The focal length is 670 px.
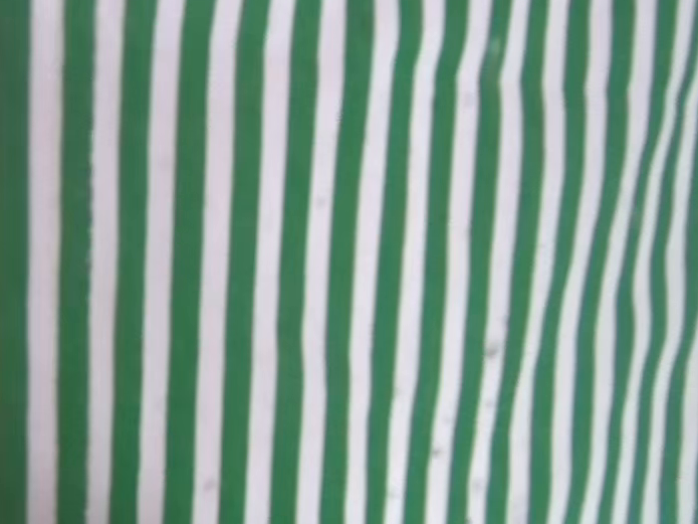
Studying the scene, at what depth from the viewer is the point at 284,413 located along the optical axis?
10.7cm

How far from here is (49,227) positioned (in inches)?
3.68

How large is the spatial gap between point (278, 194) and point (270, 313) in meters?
0.017

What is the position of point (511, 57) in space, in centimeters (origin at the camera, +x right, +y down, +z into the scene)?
(2.5, -3.0, 12.9)

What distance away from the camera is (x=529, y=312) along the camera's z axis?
13.0cm

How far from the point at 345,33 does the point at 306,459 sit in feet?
0.205

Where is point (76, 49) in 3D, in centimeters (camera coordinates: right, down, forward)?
(-3.9, -2.8, 9.7)

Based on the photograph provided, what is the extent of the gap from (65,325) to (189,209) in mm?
25

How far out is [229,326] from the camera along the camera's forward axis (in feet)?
0.342

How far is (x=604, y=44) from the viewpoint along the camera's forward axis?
0.457 feet

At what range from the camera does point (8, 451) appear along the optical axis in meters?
0.088

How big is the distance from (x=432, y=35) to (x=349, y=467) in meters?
0.067

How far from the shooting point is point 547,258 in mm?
132

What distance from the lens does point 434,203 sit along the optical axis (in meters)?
0.121

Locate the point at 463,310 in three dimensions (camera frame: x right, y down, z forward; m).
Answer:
(0.019, 0.009, 0.124)

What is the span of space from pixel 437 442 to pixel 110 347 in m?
0.059

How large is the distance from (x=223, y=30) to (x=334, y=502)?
0.071 meters

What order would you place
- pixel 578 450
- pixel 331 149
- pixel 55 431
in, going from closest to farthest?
pixel 55 431
pixel 331 149
pixel 578 450

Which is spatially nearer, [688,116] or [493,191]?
[493,191]

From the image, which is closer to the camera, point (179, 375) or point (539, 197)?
point (179, 375)

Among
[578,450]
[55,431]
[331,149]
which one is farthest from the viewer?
[578,450]

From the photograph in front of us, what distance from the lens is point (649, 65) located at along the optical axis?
14.4cm

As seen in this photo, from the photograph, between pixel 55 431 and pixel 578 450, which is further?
pixel 578 450
